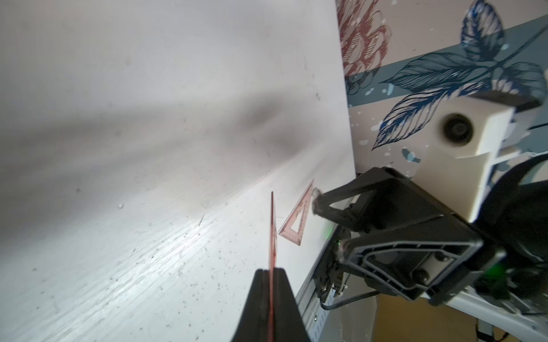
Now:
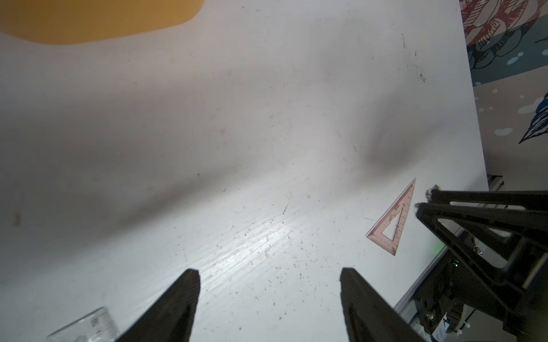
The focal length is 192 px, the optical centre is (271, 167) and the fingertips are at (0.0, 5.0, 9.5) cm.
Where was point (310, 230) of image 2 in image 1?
[228, 237]
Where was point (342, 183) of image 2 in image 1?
[258, 187]
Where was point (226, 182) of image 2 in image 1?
[124, 197]
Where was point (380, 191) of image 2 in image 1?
[289, 191]
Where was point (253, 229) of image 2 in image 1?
[162, 248]
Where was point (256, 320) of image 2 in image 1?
out of view
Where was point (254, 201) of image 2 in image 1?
[164, 216]
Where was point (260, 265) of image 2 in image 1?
[172, 287]
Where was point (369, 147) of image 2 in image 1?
[281, 151]
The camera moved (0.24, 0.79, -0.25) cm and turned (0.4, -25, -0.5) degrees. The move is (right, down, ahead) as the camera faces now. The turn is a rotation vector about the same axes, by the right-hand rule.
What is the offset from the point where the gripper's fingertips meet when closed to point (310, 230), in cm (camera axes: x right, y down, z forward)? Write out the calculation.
Match in image 1: (228, 237)
Lens distortion: small
Without the rotation = (228, 237) rotated by (-0.4, 25, 0.5) degrees = (313, 238)
Shift in y = 238 - 230 = 8 px, too small to triangulate
Depth by eye ≈ 21.2 cm
Right of the camera ≈ 4.3 cm
Down from the camera ≈ 6.5 cm
From the fingertips = (right, down, depth) - fingertips = (4.3, 6.5, 21.2) - (0.0, 5.0, 9.5) = (4.3, 1.5, 11.7) cm
Is that point where the fingertips would close? no
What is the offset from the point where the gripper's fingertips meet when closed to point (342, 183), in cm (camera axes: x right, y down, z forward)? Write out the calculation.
Match in image 1: (258, 187)
Lens distortion: small
Without the rotation = (258, 187) rotated by (-0.4, 25, 0.5) degrees = (345, 190)
Shift in y = 190 - 183 = 7 px, too small to triangulate
Depth by eye ≈ 23.4 cm
Right of the camera ≈ 8.7 cm
Down from the camera ≈ 1.8 cm
From the fingertips = (right, down, depth) - fingertips = (8.7, 1.8, 23.4) - (0.0, 5.0, 9.5) = (8.7, -3.2, 13.9) cm
Is that point where the fingertips would close? no
